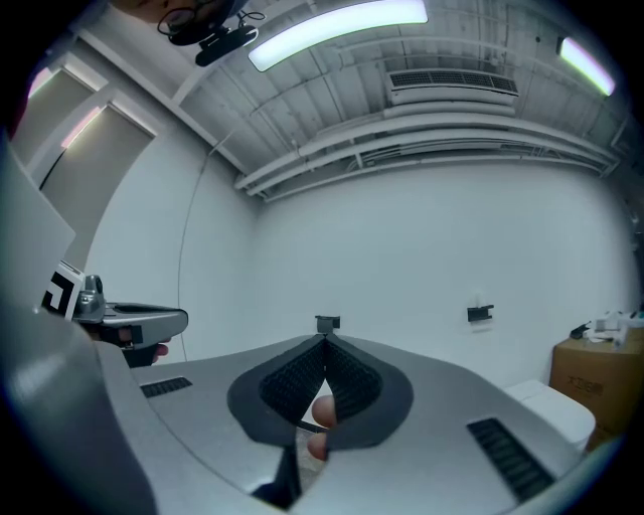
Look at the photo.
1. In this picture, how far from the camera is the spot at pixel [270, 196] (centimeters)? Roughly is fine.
197 centimeters
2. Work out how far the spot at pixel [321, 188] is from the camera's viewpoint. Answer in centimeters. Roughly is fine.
176 centimeters
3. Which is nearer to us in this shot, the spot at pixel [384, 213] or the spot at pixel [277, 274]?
The spot at pixel [384, 213]
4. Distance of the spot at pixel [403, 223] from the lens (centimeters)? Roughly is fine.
122 centimeters
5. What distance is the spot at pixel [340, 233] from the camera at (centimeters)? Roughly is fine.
142 centimeters
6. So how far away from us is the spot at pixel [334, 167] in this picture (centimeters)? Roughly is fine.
177 centimeters
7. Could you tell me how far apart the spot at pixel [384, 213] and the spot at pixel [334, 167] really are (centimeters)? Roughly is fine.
98 centimeters
